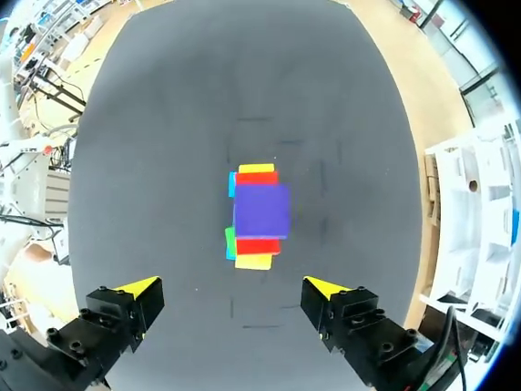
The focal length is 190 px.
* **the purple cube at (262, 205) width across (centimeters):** 4
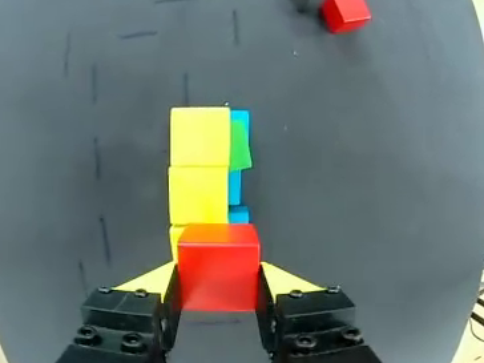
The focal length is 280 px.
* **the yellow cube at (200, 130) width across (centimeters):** 3
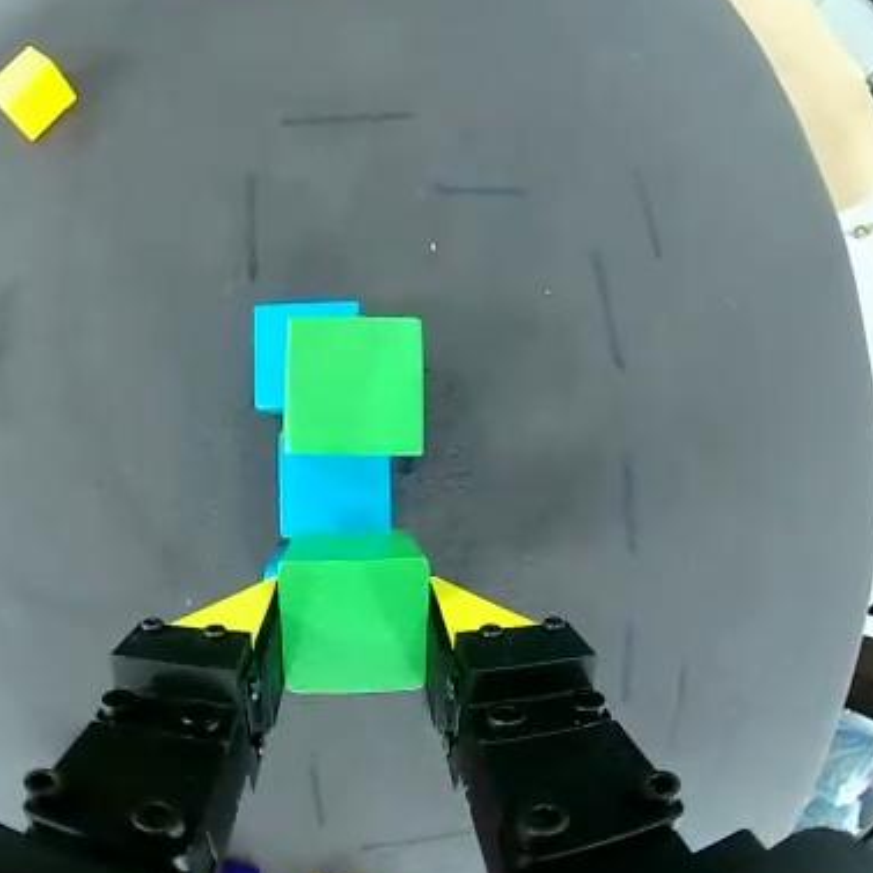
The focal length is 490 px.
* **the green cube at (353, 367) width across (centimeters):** 3
